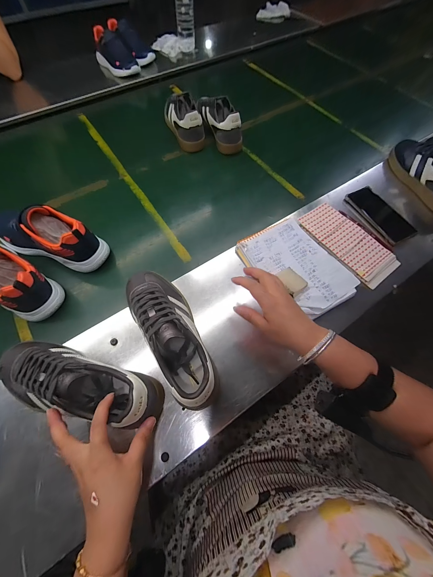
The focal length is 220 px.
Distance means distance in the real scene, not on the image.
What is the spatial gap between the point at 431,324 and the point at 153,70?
68.27 inches

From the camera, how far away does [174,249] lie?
1.691ft

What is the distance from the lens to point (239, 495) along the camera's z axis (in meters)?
0.319

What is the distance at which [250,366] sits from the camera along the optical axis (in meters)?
0.411

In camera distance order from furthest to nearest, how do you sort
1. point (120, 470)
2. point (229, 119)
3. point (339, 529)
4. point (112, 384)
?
point (229, 119)
point (112, 384)
point (120, 470)
point (339, 529)

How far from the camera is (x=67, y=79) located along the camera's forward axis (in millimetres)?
1582

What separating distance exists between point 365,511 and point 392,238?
1.687 feet

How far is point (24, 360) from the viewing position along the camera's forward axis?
0.328 meters

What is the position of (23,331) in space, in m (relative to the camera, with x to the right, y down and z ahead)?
(-0.373, 0.084, 0.431)

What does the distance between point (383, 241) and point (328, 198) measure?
161 mm

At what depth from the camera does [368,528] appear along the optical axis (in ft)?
0.582

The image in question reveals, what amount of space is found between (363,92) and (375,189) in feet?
1.547

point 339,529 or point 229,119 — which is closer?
point 339,529

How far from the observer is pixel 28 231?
1.354 feet

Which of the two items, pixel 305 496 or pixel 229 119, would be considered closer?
pixel 305 496

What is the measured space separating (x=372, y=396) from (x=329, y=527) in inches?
6.10

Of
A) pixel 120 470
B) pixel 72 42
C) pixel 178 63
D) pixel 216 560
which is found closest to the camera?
pixel 216 560

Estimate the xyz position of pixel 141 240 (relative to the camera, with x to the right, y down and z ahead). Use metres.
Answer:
(-0.178, -0.114, 0.528)

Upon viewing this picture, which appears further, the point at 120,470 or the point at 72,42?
the point at 72,42

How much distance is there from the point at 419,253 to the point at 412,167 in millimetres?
225

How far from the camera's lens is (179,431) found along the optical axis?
342mm

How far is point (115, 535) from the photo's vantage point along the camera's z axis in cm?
22.7

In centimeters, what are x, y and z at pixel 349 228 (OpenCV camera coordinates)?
(29.8, -13.4, 49.9)
